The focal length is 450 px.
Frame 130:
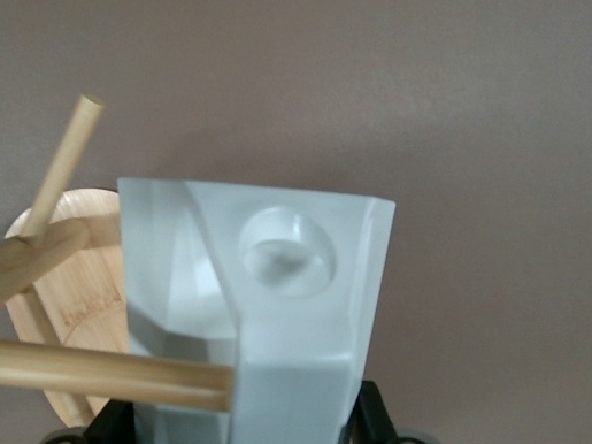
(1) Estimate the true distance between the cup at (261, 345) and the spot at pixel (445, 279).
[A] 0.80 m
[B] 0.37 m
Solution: B
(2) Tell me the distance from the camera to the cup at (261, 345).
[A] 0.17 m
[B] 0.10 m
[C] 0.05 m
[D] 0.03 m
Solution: B
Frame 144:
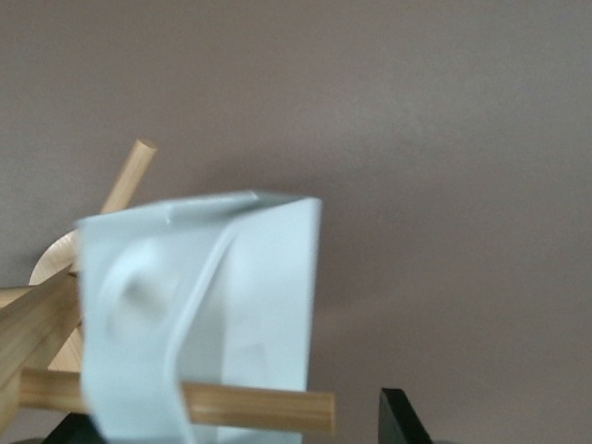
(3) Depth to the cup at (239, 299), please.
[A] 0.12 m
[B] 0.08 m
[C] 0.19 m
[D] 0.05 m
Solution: A
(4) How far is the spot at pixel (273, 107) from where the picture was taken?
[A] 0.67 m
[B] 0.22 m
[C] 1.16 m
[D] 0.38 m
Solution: D
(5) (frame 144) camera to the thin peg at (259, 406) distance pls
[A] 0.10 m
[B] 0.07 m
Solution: A
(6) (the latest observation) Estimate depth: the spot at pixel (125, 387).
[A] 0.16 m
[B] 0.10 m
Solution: B
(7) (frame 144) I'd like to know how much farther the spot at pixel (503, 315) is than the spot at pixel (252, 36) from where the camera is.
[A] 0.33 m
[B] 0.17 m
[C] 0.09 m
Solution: C
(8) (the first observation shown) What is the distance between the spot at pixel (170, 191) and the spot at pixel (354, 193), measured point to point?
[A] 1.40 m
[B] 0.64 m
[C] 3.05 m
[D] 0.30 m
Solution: D
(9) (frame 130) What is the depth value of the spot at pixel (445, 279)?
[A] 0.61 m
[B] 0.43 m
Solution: B
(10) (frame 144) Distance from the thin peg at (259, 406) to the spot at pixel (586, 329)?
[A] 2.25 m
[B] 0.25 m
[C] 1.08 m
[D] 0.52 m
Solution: D
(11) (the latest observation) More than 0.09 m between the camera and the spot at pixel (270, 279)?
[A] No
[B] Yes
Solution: B
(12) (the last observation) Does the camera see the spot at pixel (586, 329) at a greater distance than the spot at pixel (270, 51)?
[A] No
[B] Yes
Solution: B
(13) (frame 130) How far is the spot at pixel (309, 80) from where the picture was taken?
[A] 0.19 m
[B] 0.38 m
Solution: B
